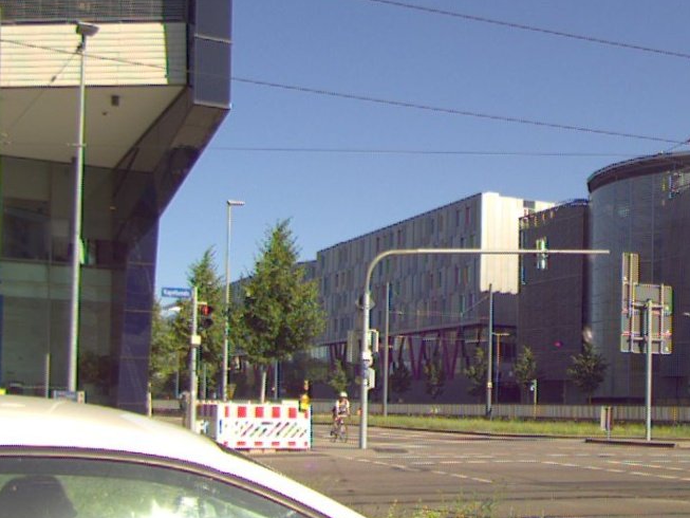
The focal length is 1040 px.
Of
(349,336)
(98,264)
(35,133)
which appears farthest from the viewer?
(98,264)

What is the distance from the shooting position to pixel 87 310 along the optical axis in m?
39.5

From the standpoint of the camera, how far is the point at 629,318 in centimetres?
3370

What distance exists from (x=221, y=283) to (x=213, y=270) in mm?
4893

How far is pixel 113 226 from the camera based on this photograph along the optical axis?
3399cm

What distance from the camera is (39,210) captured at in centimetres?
3880

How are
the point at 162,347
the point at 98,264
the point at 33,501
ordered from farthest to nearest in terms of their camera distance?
the point at 162,347 → the point at 98,264 → the point at 33,501

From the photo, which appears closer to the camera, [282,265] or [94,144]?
[94,144]

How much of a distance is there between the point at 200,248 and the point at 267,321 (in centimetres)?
1114

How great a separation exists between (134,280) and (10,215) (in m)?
8.15

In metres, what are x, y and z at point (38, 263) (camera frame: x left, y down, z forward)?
(9.55, 0.27, 34.41)

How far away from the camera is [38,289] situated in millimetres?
34739

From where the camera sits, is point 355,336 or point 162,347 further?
point 162,347

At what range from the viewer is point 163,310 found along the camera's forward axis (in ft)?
183

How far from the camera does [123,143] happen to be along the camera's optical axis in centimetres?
3304

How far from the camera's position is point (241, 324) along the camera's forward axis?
120ft

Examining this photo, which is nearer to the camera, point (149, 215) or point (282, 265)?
point (149, 215)

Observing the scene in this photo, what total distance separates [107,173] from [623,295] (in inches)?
682

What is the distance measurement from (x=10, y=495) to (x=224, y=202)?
39.4 m

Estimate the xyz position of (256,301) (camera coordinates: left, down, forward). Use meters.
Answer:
(2.95, 1.49, 36.37)

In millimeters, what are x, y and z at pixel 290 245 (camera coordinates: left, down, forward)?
(1823, -346, 37431)

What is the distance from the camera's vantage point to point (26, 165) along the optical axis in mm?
34685

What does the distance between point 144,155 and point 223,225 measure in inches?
306
